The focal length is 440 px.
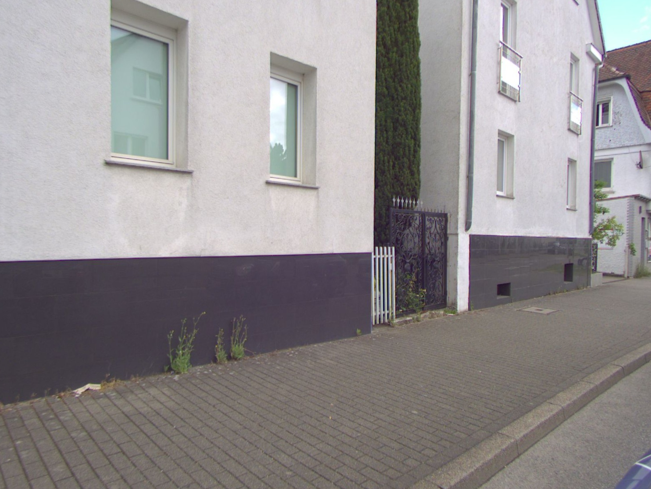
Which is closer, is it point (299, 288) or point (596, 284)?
point (299, 288)

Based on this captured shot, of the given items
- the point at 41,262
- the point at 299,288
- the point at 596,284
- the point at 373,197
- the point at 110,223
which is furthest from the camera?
the point at 596,284

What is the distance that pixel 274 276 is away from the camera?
523 cm

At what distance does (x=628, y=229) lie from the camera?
1994 centimetres

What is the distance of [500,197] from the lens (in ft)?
32.4

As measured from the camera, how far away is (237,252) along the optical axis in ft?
15.9

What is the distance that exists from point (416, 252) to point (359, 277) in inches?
81.7

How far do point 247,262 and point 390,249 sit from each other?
292cm

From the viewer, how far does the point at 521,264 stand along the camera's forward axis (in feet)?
34.9

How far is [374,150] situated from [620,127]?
19.9m

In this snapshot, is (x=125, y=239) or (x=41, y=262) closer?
(x=41, y=262)

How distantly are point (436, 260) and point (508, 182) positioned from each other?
3.39 metres

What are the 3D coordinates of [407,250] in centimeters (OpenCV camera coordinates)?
(151, 11, 834)

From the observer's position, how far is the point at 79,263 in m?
3.68

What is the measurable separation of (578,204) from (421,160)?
7248mm

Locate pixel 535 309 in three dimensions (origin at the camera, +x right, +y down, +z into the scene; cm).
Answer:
(433, 128, 946)

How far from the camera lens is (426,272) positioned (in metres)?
8.13

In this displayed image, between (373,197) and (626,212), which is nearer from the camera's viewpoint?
(373,197)

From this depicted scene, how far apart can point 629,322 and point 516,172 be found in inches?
148

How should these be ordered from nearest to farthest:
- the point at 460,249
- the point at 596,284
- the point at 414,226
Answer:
1. the point at 460,249
2. the point at 414,226
3. the point at 596,284

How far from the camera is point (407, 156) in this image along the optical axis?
25.9 feet

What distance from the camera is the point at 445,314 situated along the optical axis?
26.7ft

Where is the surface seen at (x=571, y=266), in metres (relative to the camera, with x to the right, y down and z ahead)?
(7.35, 0.63, 13.77)
